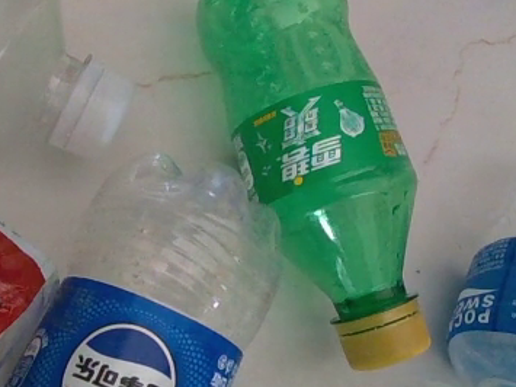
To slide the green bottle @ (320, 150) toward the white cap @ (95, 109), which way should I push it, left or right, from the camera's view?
Left.
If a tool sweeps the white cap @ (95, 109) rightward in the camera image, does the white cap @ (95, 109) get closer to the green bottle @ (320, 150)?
Yes.
